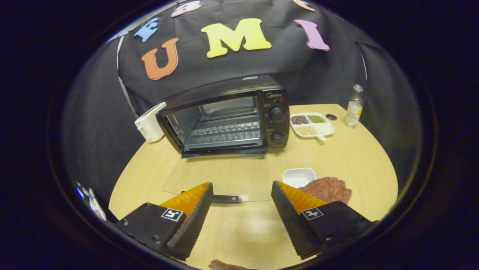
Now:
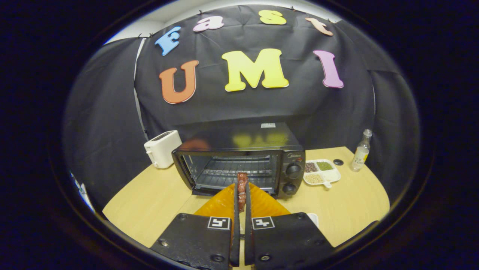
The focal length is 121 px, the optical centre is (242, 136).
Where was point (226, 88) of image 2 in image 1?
[208, 55]
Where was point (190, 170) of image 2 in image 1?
[176, 131]
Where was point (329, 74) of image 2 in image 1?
[313, 38]
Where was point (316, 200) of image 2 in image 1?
[311, 153]
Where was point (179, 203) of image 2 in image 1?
[169, 171]
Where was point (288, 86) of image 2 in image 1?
[271, 47]
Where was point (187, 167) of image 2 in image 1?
[173, 128]
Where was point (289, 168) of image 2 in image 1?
[271, 110]
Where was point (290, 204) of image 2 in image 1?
[283, 158]
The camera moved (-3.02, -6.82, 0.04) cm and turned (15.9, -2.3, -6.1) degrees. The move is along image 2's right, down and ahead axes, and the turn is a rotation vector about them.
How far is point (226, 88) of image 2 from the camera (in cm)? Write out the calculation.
In image 1: (208, 55)
Lens distortion: too large to triangulate
Depth by eye ≈ 62.5 cm
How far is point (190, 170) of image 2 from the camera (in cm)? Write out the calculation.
In image 1: (176, 131)
Lens distortion: too large to triangulate
Depth by eye ≈ 32.6 cm
